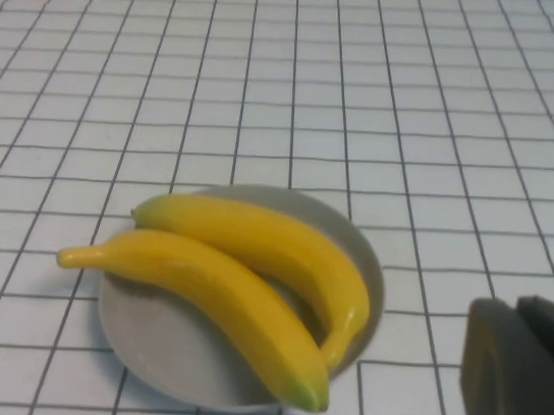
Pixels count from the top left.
Has the spot at (216, 358) got more than 300 mm of space between it and the camera? Answer: Yes.
Has the spot at (58, 185) got more than 790 mm of space between it and the camera? Answer: No.
Has the spot at (178, 168) got more than 200 mm of space between it and the camera? Answer: Yes.
Has the spot at (443, 374) got more than 200 mm of space between it and the camera? Answer: Yes.
Has the spot at (94, 187) got more than 300 mm of space between it and the camera? Answer: Yes.
